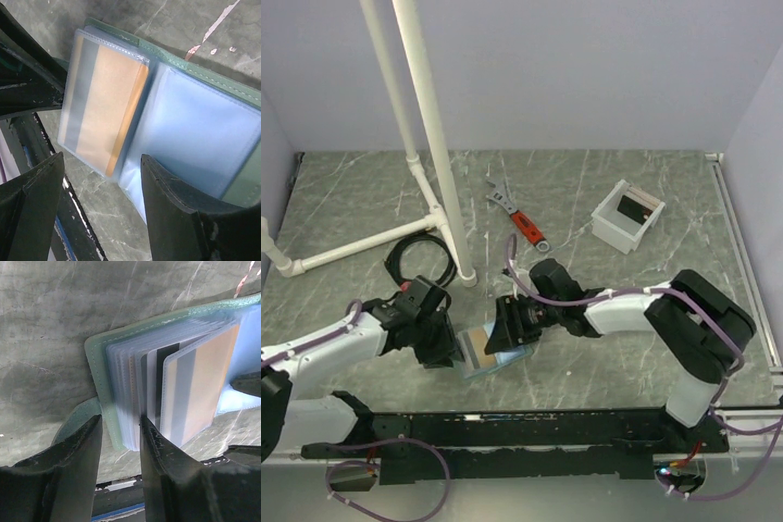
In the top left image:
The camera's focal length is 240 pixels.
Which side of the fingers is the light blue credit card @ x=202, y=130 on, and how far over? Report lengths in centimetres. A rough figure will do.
right: 5
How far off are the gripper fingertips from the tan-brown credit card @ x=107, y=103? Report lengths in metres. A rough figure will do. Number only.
0.04
